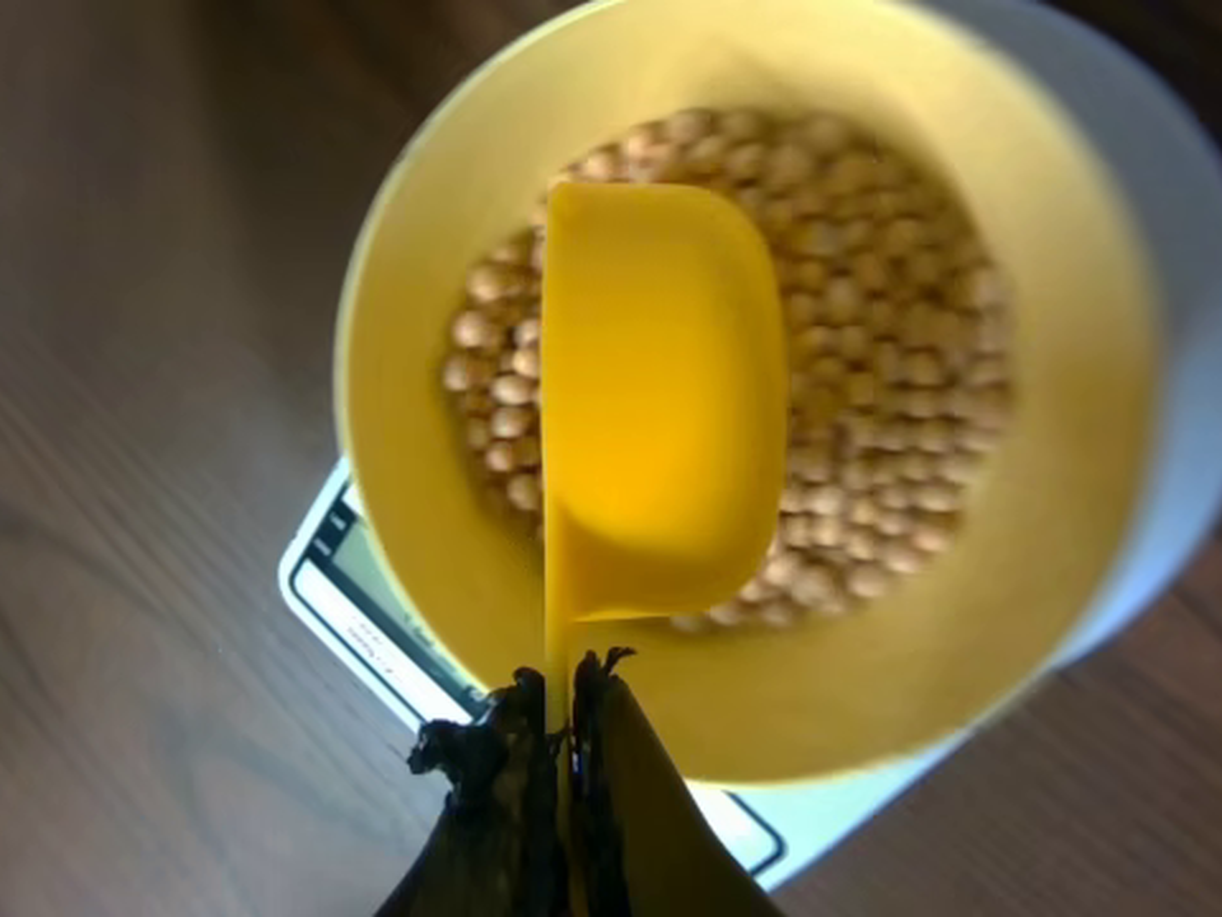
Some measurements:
**What's the end-to-end length of the yellow scoop @ (663, 327)? Tell me briefly.**
Judging from the image, the yellow scoop @ (663, 327) is about 5.8 cm long.

**Find the depth of the bowl @ (777, 704). Tell me briefly.**
The distance from the camera to the bowl @ (777, 704) is 14.1 cm.

**How much distance separates the camera from the yellow scoop @ (663, 327)? Tell me briefly.**
In this image, the depth of the yellow scoop @ (663, 327) is roughly 10.2 cm.

